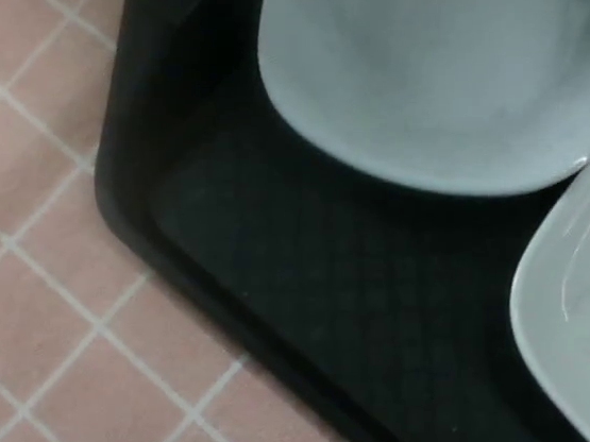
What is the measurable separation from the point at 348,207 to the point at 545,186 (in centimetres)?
7.2

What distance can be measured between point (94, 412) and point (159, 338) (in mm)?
34

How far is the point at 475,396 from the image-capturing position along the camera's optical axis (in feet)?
1.012

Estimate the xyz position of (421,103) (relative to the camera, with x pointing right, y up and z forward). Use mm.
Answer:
(44, 41, 336)

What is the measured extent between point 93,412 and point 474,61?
180mm

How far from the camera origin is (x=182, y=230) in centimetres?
34.8

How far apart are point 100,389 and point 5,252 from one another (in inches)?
2.54

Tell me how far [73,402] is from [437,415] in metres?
0.127

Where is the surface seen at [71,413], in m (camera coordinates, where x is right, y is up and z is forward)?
(-0.078, -0.067, 0.338)

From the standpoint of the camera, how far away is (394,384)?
31.5 centimetres

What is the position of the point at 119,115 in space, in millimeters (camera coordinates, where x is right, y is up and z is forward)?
(-61, 37, 347)

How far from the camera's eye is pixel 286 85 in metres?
0.329

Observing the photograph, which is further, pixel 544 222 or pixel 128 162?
pixel 128 162

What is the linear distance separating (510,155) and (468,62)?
47 mm

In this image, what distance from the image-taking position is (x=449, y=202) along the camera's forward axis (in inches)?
12.95

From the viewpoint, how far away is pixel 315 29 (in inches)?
13.47

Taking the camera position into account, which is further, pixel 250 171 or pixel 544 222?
pixel 250 171

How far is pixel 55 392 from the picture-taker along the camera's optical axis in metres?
0.342

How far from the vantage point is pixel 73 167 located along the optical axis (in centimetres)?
36.5

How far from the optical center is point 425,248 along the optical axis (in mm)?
326
